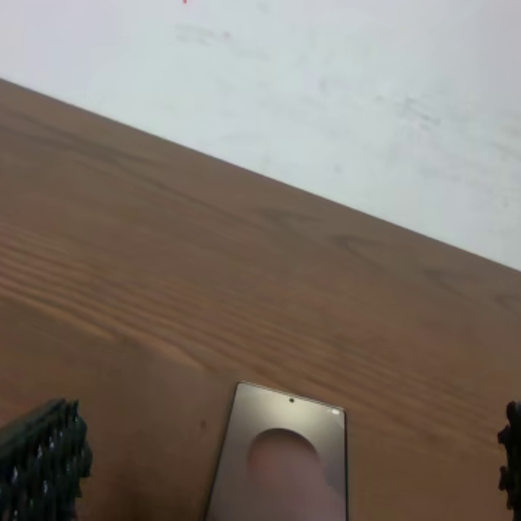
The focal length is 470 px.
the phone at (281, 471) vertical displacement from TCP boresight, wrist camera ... 157 millimetres down
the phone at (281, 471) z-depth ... 273 millimetres
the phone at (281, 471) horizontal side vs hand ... left
